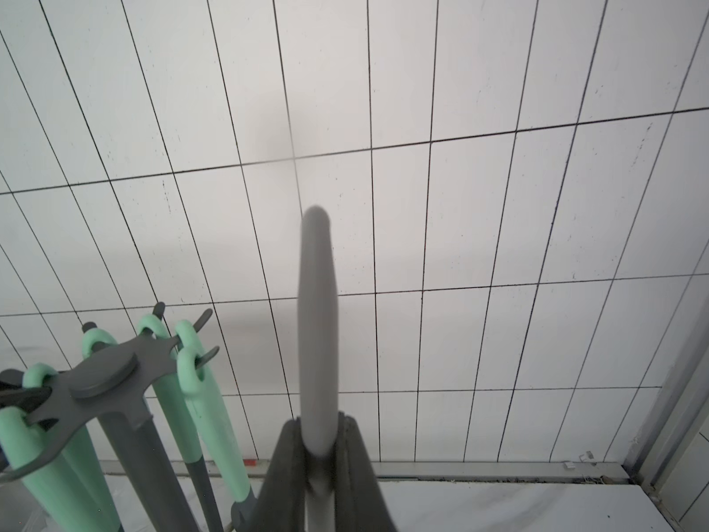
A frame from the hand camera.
Seen from the camera, the spot at (411, 274) lies at a depth of 14.4 in.
As the crow flies, the spot at (411, 274) to the spot at (266, 408) is 12.1 in.
Of the spot at (266, 408) and the spot at (146, 296), the one sitting further away is the spot at (266, 408).
The spot at (114, 64) lies at roughly 10.4 in from the camera.
The spot at (19, 305) and the spot at (114, 64) sit about 14.6 in from each other.
Of the spot at (452, 29) and the spot at (227, 359), the one in front from the camera's view is the spot at (452, 29).
The distance between the camera and the spot at (19, 305) comes out to 14.9 in.
